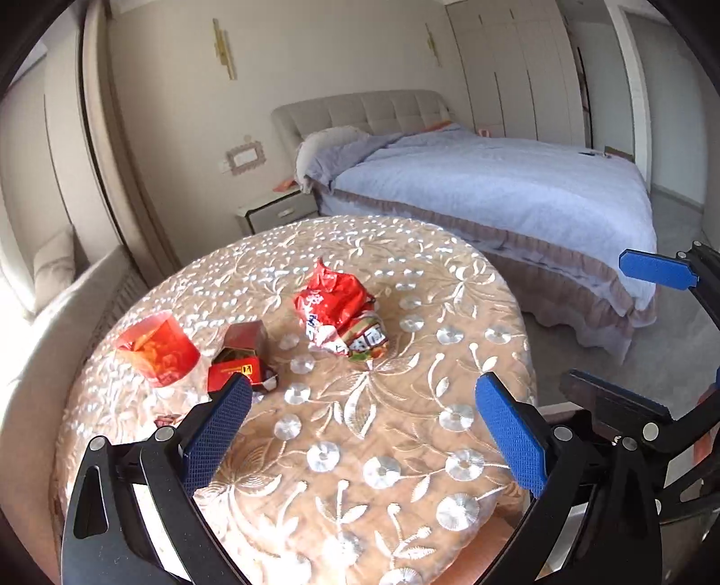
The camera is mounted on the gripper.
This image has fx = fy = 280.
<question>Which is the closer of the two, the point at x=135, y=378 or the point at x=522, y=219? Answer in a sentence.</question>
<answer>Of the point at x=135, y=378 and the point at x=522, y=219, nearest the camera position is the point at x=135, y=378.</answer>
<question>Along the viewing direction, how far away is the red carton near x=238, y=355 in cm? Answer in a sentence.</question>
<answer>The red carton near x=238, y=355 sits 23.0 cm from the camera.</answer>
<question>How far apart are the point at x=338, y=84 and the red noodle wrapper near x=338, y=315 in real space, point to point in cm? Answer in a sentence.</question>
<answer>Measured point to point, the point at x=338, y=84 and the red noodle wrapper near x=338, y=315 are 235.0 cm apart.</answer>
<question>The red noodle wrapper near x=338, y=315 vs the point at x=371, y=157, which is nearer the lens? Answer in a sentence.</question>
<answer>Weighing the red noodle wrapper near x=338, y=315 against the point at x=371, y=157 for camera distance, the nearer is the red noodle wrapper near x=338, y=315.</answer>
<question>Please tell me the depth of the round table near x=450, y=368 as seen from the camera. Use cm. Answer in a sentence.</question>
<answer>The depth of the round table near x=450, y=368 is 20.9 cm.</answer>
<question>How do the point at x=453, y=208 and the point at x=421, y=496 compare, which is closer to the camera? Answer in a sentence.</question>
<answer>Of the point at x=453, y=208 and the point at x=421, y=496, the shallower in depth is the point at x=421, y=496.</answer>
<question>The point at x=148, y=434 — depth in cm? Answer in a sentence.</question>
<answer>The z-distance from the camera to the point at x=148, y=434 is 20.3 cm.</answer>
